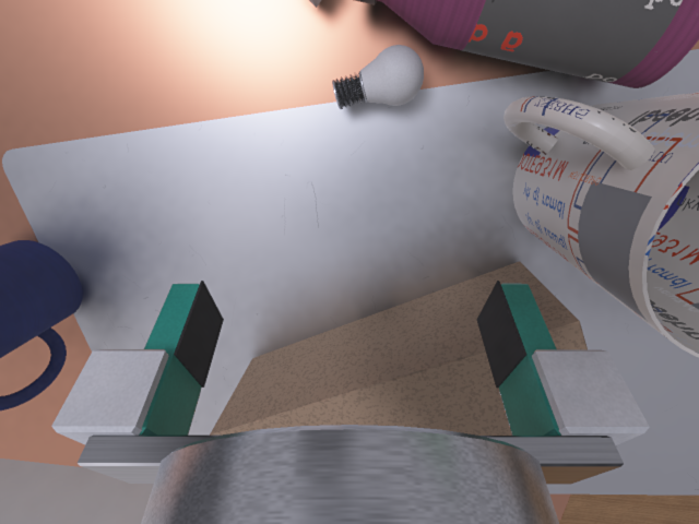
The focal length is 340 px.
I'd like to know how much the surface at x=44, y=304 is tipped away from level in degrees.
90°
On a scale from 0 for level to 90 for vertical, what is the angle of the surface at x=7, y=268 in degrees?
90°
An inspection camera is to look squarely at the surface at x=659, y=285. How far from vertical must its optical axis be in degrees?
89°
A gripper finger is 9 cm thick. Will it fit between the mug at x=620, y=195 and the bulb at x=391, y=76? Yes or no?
No
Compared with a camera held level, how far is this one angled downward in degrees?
67°
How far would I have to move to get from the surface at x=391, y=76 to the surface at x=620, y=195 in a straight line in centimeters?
12 cm
